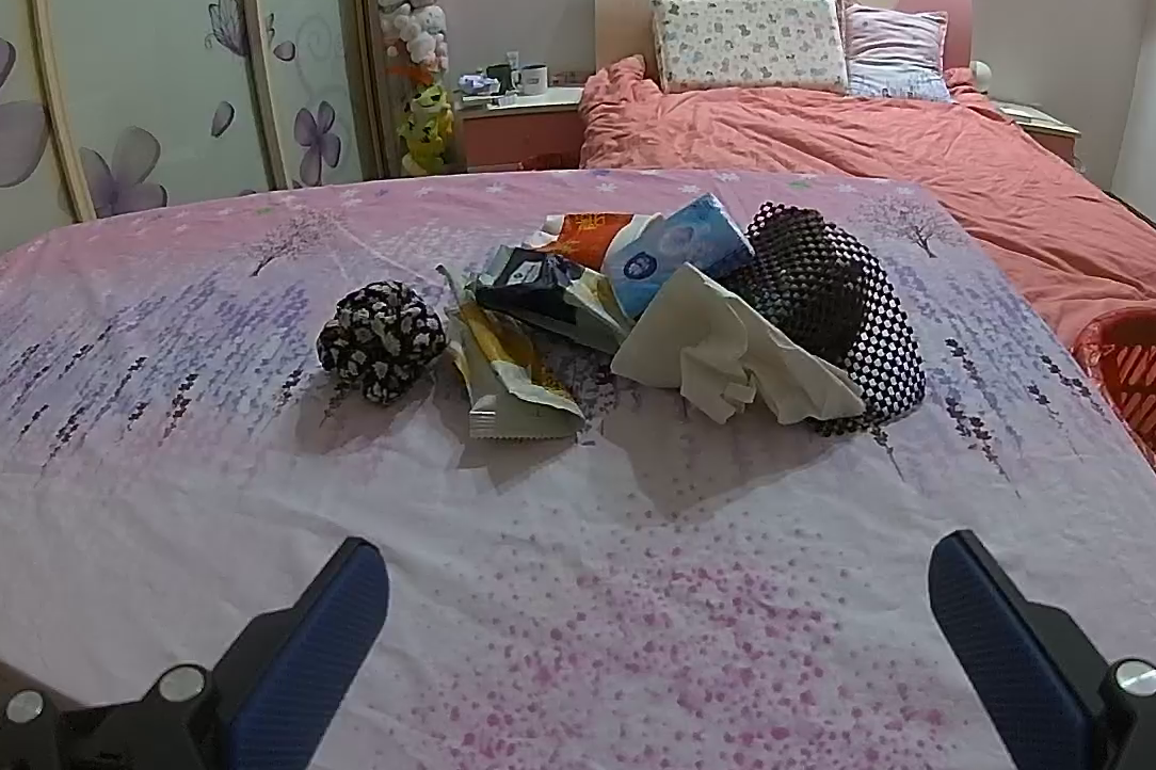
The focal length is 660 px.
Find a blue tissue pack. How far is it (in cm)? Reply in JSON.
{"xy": [697, 235], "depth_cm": 33.4}
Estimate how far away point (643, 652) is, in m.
0.220
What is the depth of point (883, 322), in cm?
33.6
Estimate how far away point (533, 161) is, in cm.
210.0
